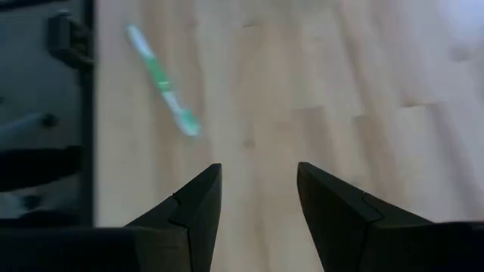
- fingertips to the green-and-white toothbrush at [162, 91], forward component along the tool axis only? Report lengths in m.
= 0.205
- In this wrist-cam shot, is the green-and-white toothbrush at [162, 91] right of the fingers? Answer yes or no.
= No.
